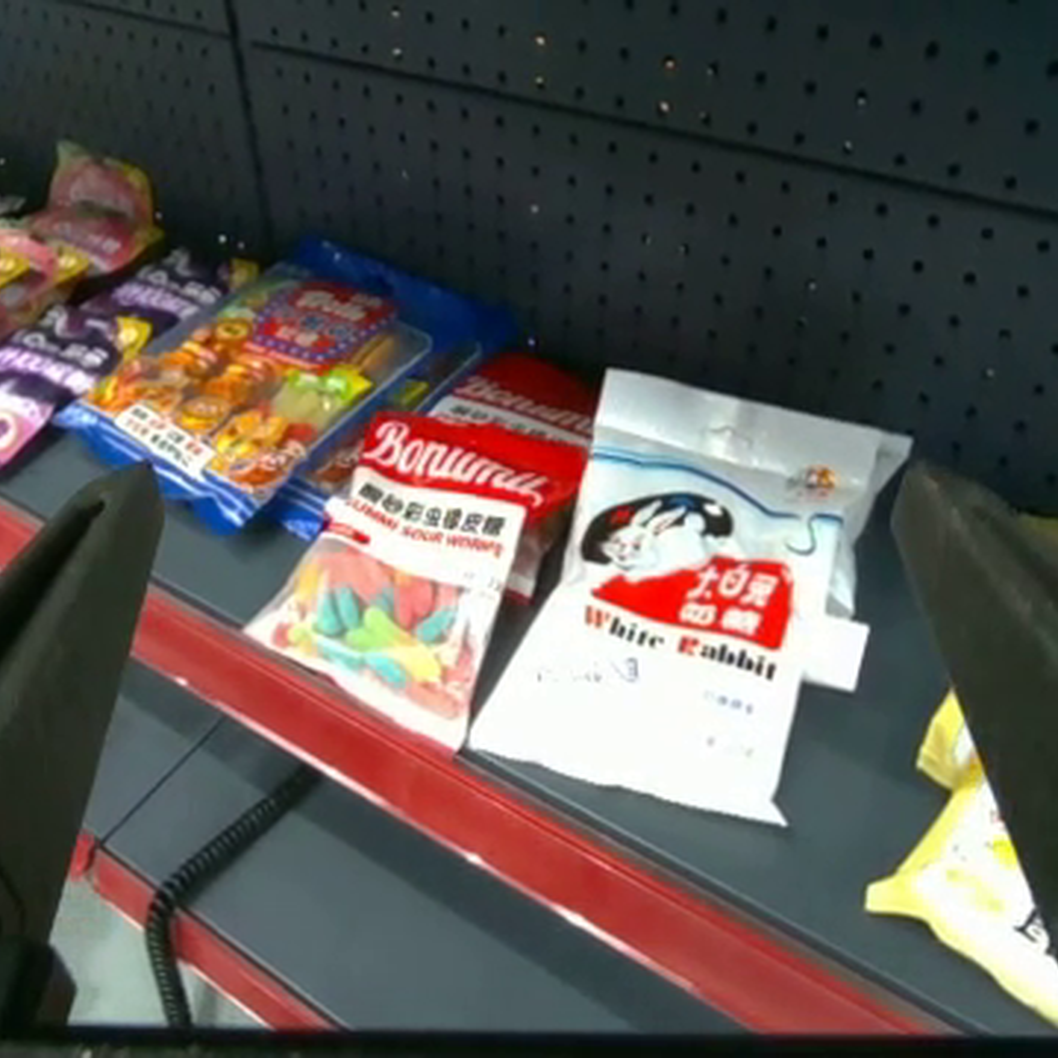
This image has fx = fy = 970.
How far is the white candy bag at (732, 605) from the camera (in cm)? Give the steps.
True size ≈ 14.0 cm
Edge pixels: (564, 563), (861, 637)
Apparent size = √((861 − 564)² + (637 − 563)²) = 306 px
Depth = focal length × true size / apparent size = 970 × 14.0 / 306 = 44.4 cm
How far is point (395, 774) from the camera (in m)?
0.458
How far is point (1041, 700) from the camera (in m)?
0.095
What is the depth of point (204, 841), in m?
0.858
